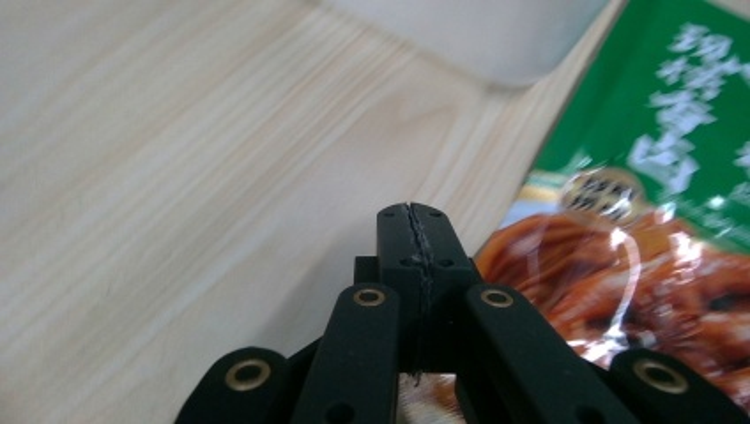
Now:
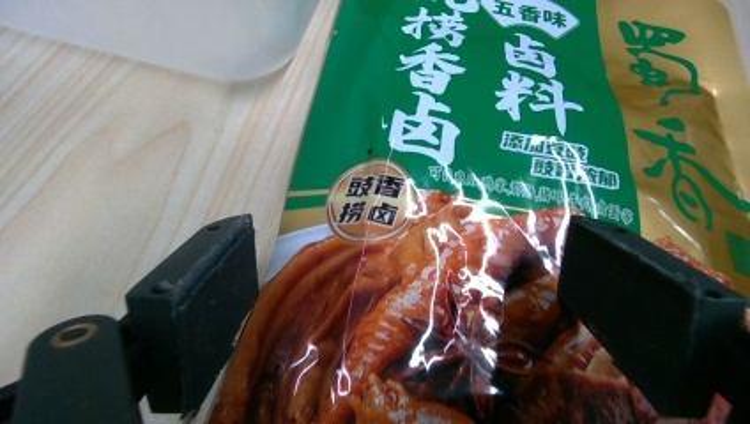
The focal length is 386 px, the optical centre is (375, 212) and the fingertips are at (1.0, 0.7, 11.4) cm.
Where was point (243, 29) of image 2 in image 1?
[504, 40]
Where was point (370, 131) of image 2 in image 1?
[613, 145]
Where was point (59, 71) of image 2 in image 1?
[363, 47]
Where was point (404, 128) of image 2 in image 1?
[646, 151]
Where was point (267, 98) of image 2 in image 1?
[517, 103]
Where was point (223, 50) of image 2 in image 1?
[487, 55]
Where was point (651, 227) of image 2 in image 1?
out of view
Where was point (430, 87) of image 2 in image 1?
[679, 125]
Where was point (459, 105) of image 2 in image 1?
[704, 146]
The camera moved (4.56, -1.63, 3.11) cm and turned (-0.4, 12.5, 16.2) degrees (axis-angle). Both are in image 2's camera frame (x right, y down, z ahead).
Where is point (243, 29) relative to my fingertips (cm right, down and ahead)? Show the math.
In image 1: (504, 40)
Lens distortion: small
Without the rotation = (504, 40) rotated by (0.4, -12.5, -16.2) degrees = (366, 26)
Shift in x = 366 − 243 = 123 px
Pixels from centre = 366 − 375 = -9 px
Depth = (focal length × move right − pixels from centre × move ahead) ÷ shift = (386 × 4.56 − (-9) × 3.11) ÷ 123 = (1760.16 − (-27.99)) ÷ 123 = 1788.15 ÷ 123 = 14.5 cm
Right of the camera = (x − centre x) × depth ÷ focal length = (243 − 375) × 14.5 ÷ 386 = -5.0 cm
Down from the camera = (y − centre y) × depth ÷ focal length = (29 − 212) × 14.5 ÷ 386 = -6.9 cm
From the fingertips = (right, down, depth) − fingertips = (-5.0, -6.9, 14.5) − (1.0, 0.7, 11.4) = (-6.0, -7.6, 3.1) cm
Between the fingers? no
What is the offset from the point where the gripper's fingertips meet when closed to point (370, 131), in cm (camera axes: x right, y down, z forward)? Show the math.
In image 1: (613, 145)
Lens distortion: small
Without the rotation = (613, 145) rotated by (0.4, -12.5, -16.2) degrees = (486, 102)
Shift in x = 486 − 370 = 116 px
Pixels from centre = 486 − 375 = 111 px
Depth = (focal length × move right − pixels from centre × move ahead) ÷ shift = (386 × 4.56 − 111 × 3.11) ÷ 116 = (1760.16 − 345.21) ÷ 116 = 1414.95 ÷ 116 = 12.2 cm
Right of the camera = (x − centre x) × depth ÷ focal length = (370 − 375) × 12.2 ÷ 386 = -0.2 cm
Down from the camera = (y − centre y) × depth ÷ focal length = (131 − 212) × 12.2 ÷ 386 = -2.6 cm
From the fingertips = (right, down, depth) − fingertips = (-0.2, -2.6, 12.2) − (1.0, 0.7, 11.4) = (-1.2, -3.3, 0.8) cm
Between the fingers? no
